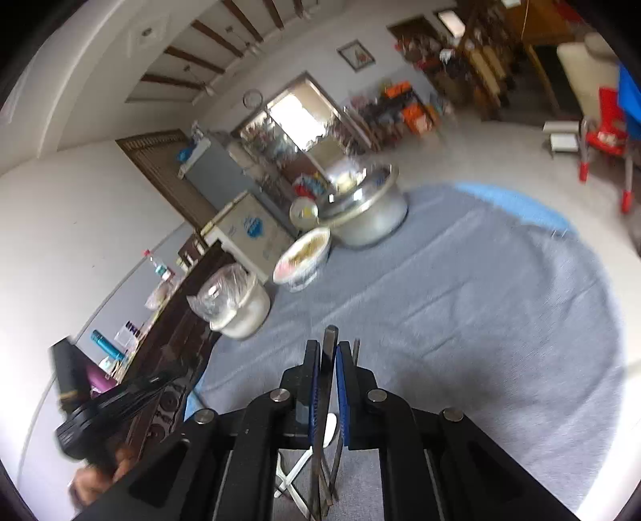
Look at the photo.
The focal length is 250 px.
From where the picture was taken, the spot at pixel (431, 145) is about 2.52 m away.
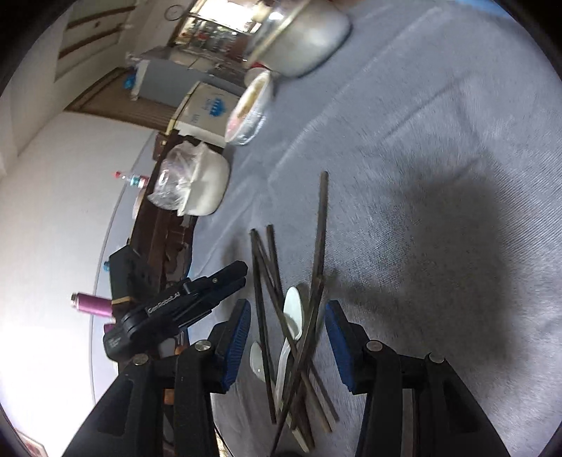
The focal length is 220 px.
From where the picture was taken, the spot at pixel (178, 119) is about 1.31 m away.
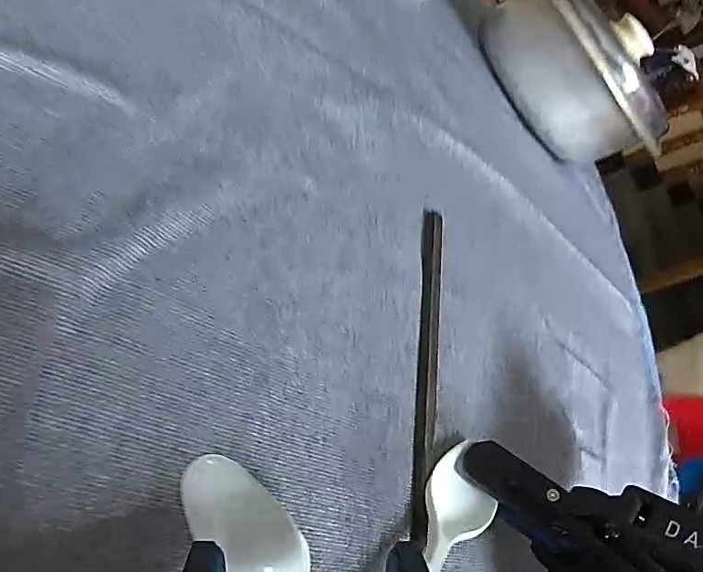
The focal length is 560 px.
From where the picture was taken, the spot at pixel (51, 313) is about 0.13 m away.
